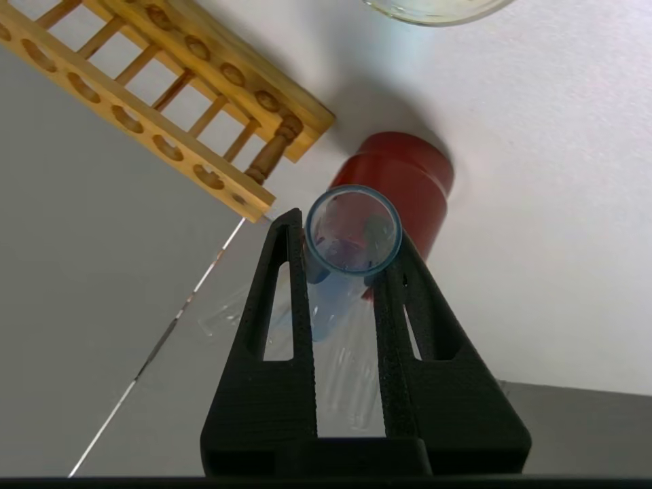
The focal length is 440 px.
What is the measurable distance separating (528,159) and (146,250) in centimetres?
35.2

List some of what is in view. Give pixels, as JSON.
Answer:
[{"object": "tube", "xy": [335, 306]}]

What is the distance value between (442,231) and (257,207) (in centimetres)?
16.3

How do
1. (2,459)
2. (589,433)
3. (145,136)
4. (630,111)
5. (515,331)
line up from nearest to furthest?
1. (630,111)
2. (145,136)
3. (2,459)
4. (515,331)
5. (589,433)

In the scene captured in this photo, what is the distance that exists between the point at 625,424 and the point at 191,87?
802mm

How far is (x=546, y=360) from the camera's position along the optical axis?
1.527 feet

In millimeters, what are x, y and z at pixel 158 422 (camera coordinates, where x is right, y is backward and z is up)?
(-161, -411, -171)

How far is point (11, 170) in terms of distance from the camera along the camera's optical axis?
395 millimetres

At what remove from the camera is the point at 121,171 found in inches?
17.26

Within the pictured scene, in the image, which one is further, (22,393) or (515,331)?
(515,331)

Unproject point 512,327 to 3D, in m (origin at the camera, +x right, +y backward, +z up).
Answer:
(0.182, -0.441, -0.081)

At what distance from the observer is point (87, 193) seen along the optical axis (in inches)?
16.54

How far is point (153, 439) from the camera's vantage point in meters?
0.41

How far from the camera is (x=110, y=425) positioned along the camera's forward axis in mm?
393

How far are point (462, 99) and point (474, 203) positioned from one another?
91 millimetres

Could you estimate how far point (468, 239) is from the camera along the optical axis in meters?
0.35

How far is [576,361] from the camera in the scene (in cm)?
43.8

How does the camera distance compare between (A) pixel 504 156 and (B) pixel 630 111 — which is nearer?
(B) pixel 630 111
